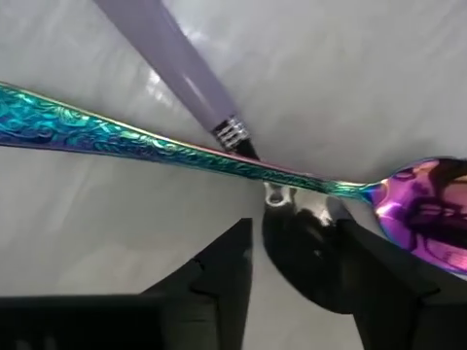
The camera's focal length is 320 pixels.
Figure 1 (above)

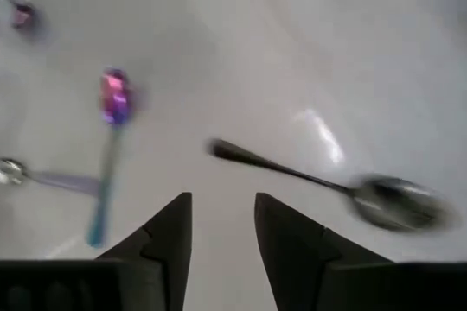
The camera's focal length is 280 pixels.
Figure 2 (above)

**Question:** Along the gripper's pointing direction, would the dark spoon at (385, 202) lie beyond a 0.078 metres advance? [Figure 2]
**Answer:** Yes

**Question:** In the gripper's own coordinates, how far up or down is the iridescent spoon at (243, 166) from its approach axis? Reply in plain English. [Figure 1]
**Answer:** Approximately 0.022 metres up.

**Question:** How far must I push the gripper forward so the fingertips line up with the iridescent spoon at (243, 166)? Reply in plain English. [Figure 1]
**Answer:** The iridescent spoon at (243, 166) is 0.006 metres ahead.

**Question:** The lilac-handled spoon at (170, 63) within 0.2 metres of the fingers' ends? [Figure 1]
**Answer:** Yes

